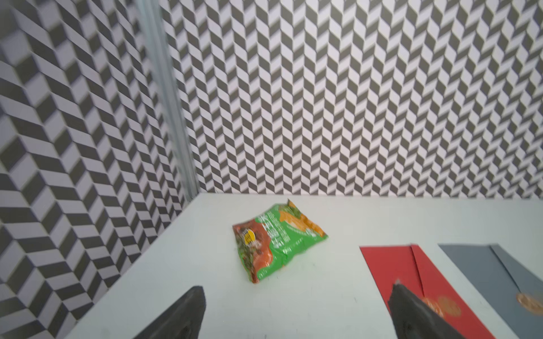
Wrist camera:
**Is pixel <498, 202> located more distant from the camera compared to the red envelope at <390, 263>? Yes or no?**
Yes

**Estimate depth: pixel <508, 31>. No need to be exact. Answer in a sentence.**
It's roughly 38cm from the lens.

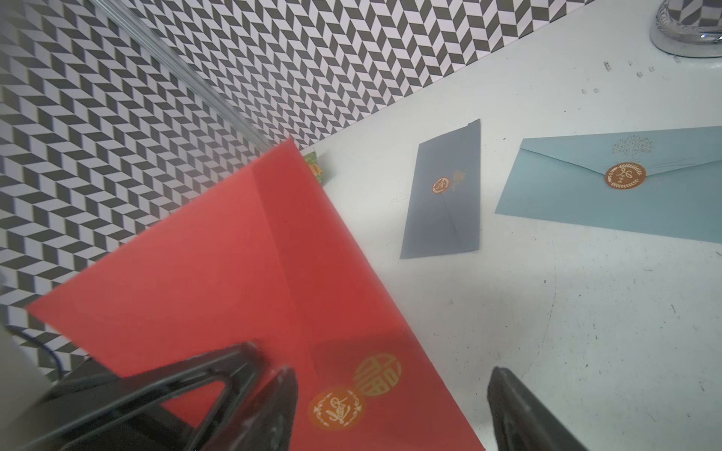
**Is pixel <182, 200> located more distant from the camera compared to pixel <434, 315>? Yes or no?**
Yes

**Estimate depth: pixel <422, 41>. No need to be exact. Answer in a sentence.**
It's roughly 49cm from the lens.

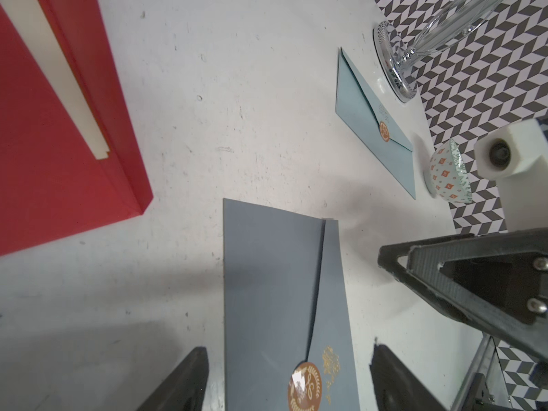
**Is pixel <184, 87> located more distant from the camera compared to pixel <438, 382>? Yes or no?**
No

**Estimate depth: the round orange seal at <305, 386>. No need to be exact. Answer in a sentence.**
It's roughly 14cm from the lens.

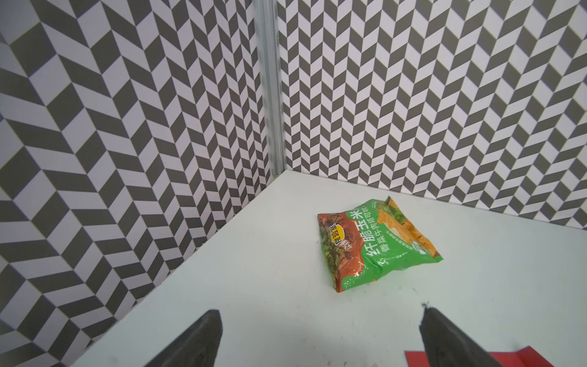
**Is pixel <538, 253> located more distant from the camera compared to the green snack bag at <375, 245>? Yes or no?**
Yes

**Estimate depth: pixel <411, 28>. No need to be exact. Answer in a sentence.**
It's roughly 33cm from the lens.

